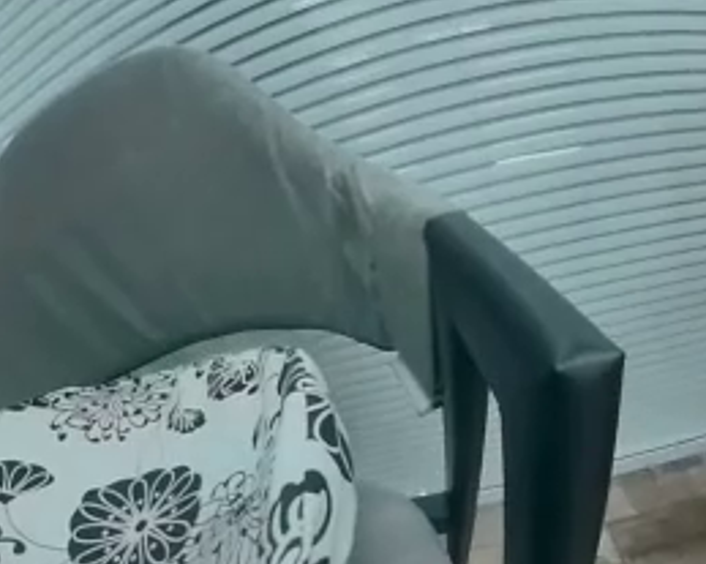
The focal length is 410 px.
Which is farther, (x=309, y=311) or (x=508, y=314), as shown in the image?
(x=309, y=311)

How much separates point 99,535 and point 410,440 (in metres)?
0.512

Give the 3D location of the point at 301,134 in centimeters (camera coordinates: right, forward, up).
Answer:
(-3.2, 27.6, 9.7)

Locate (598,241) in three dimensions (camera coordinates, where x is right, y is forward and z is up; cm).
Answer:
(31.1, 51.5, 6.5)

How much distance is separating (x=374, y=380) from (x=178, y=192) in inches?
14.21

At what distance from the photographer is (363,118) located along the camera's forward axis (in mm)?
461

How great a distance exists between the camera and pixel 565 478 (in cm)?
7.3

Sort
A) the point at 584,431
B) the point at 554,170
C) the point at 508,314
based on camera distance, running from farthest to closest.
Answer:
1. the point at 554,170
2. the point at 508,314
3. the point at 584,431

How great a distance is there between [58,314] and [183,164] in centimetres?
19.1

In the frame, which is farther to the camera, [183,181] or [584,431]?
[183,181]

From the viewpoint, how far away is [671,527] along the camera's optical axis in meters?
0.586

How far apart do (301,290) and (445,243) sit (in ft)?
0.606

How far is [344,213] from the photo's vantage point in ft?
0.792

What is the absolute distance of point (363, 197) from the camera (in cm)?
22.0

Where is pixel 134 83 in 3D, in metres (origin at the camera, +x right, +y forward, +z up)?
(-0.173, 0.323, 0.177)

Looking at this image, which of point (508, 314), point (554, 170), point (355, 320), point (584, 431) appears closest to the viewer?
point (584, 431)

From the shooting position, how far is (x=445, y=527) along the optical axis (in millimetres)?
272

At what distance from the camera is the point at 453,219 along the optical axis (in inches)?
6.02

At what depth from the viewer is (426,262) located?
0.575 ft

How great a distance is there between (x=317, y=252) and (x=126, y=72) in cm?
23.6

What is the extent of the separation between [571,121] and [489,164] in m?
0.105

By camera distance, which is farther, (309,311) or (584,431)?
(309,311)

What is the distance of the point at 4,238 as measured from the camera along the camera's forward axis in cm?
32.4
